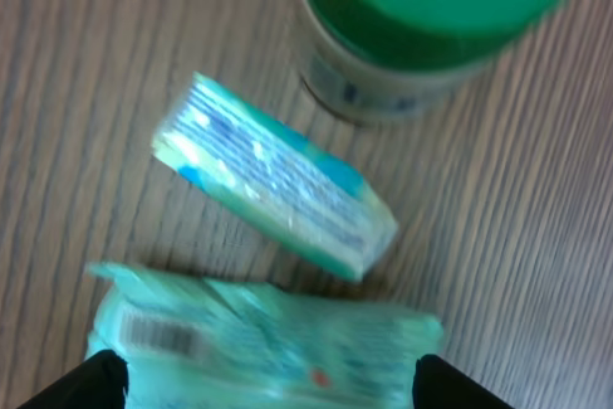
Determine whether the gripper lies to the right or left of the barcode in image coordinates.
Right.
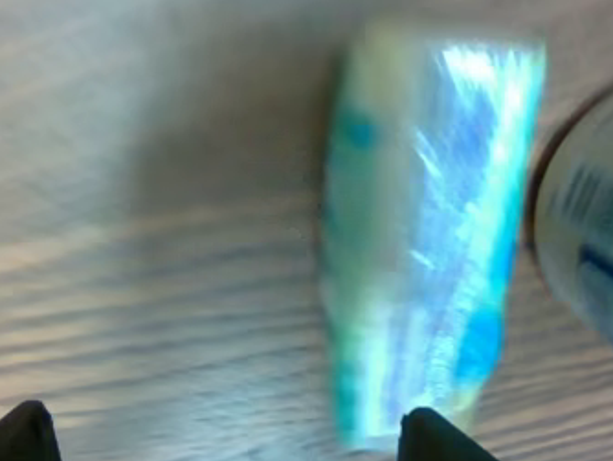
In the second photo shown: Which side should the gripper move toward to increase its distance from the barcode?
Left.
